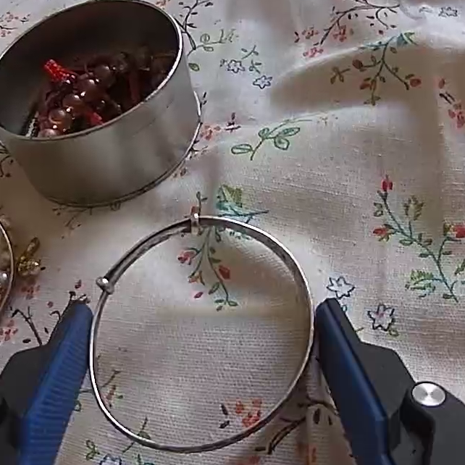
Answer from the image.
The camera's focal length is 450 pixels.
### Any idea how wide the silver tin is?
8.4cm

